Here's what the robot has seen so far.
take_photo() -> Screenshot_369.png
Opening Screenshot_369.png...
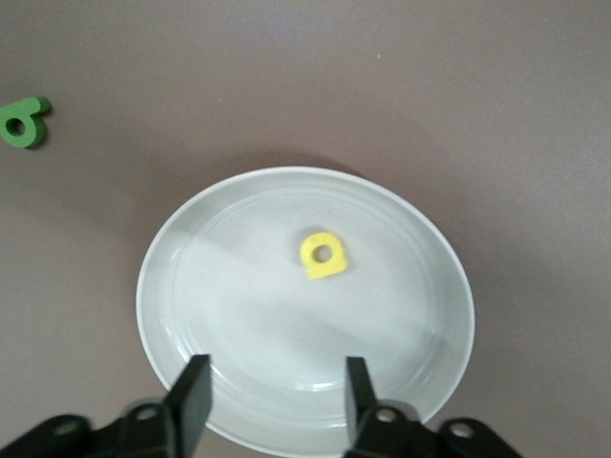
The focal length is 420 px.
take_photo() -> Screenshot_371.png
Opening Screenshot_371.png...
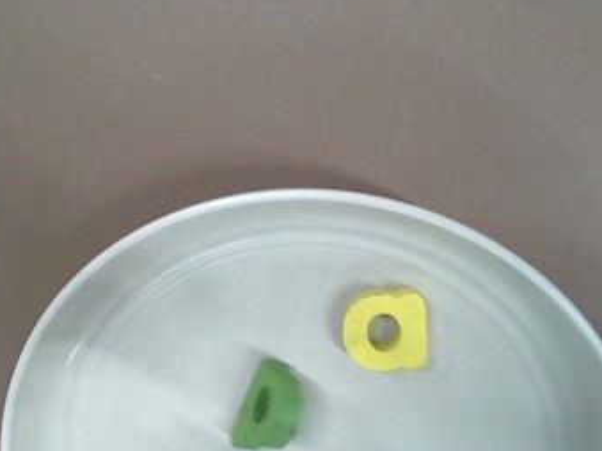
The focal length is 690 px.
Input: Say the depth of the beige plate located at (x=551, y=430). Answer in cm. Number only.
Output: 21.3
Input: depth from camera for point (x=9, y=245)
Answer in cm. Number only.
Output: 22.5
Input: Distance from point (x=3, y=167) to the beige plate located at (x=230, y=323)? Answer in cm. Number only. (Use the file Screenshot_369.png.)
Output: 17.1
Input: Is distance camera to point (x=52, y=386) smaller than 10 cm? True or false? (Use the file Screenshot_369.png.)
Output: false
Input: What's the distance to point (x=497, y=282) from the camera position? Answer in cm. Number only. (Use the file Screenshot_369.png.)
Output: 25.0
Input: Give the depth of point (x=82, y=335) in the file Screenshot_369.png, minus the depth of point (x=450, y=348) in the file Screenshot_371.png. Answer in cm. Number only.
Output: 7.9
